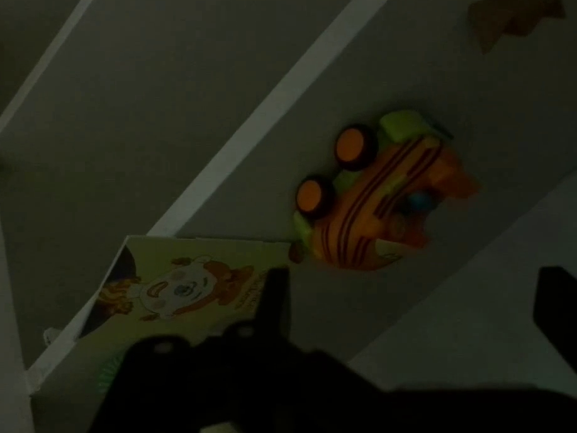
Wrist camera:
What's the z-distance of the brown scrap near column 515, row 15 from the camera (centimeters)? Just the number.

26.4

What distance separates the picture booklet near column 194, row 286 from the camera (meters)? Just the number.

0.328

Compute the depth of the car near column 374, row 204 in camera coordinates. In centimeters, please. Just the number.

27.6

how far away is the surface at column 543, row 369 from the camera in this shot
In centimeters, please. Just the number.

50.3

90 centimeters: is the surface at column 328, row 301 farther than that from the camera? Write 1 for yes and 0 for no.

0

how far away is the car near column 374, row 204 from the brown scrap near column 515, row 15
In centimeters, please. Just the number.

14.0

